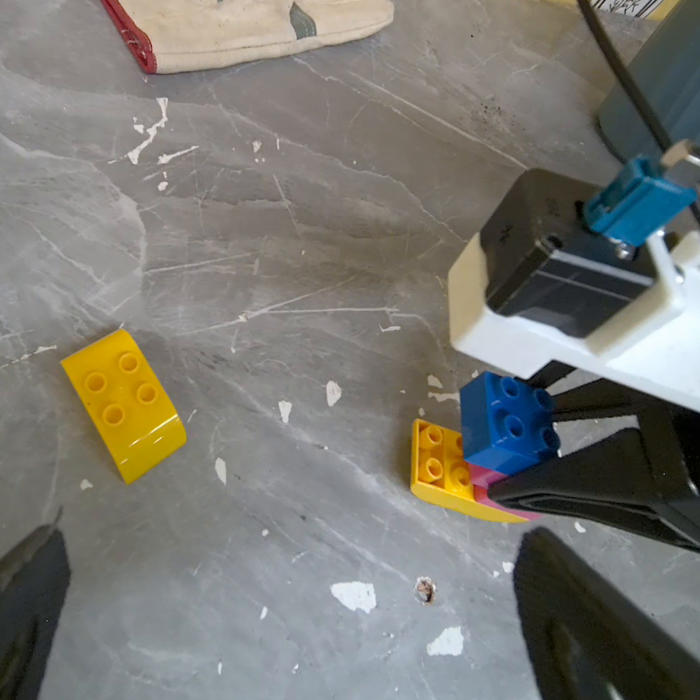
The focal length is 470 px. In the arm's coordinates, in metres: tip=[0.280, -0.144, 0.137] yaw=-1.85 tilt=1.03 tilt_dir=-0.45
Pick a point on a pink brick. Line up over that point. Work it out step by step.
Pink brick: at (486, 479)
Going straight down, the gripper lands at: (200, 570)
Gap right in the image ≈ 0.119 m
Gap up in the image ≈ 0.033 m
Image right, in the arm's axes = (cos(yaw), sin(yaw)) = (cos(-1.85), sin(-1.85)) = (-0.276, -0.961)
Image up, in the arm's axes = (-sin(yaw), cos(yaw)) = (0.961, -0.276)
Move = gap right · image right + gap up · image up = 0.119 · (-0.276, -0.961) + 0.033 · (0.961, -0.276) = (-0.001, -0.123) m
Target = tip + move = (0.280, -0.144) + (-0.001, -0.123) = (0.279, -0.267) m
Length of the move = √((-0.001)² + (-0.123)²) = 0.123 m
Lined up before the move (within 0.02 m)? 0.123 ≥ 0.02, so no
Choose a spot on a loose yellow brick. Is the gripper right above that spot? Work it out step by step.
Loose yellow brick: at (123, 417)
Going straight down, the gripper lands at: (200, 570)
Gap right in the image ≈ -0.041 m
Gap up in the image ≈ 0.054 m
Image right, in the arm's axes = (cos(yaw), sin(yaw)) = (cos(-1.85), sin(-1.85)) = (-0.276, -0.961)
Image up, in the arm's axes = (-sin(yaw), cos(yaw)) = (0.961, -0.276)
Move = gap right · image right + gap up · image up = -0.041 · (-0.276, -0.961) + 0.054 · (0.961, -0.276) = (0.063, 0.024) m
Target = tip + move = (0.280, -0.144) + (0.063, 0.024) = (0.343, -0.120) m
Length of the move = √(0.063² + 0.024²) = 0.067 m
Lined up (within 0.02 m)? 0.067 ≥ 0.02, so no
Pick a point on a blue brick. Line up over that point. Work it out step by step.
Blue brick: at (509, 423)
Going straight down, the gripper lands at: (200, 570)
Gap right in the image ≈ 0.111 m
Gap up in the image ≈ 0.047 m
Image right, in the arm's axes = (cos(yaw), sin(yaw)) = (cos(-1.85), sin(-1.85)) = (-0.276, -0.961)
Image up, in the arm's axes = (-sin(yaw), cos(yaw)) = (0.961, -0.276)
Move = gap right · image right + gap up · image up = 0.111 · (-0.276, -0.961) + 0.047 · (0.961, -0.276) = (0.015, -0.120) m
Target = tip + move = (0.280, -0.144) + (0.015, -0.120) = (0.295, -0.264) m
Length of the move = √(0.015² + (-0.120)²) = 0.121 m
Lined up before the move (within 0.02 m)? 0.121 ≥ 0.02, so no
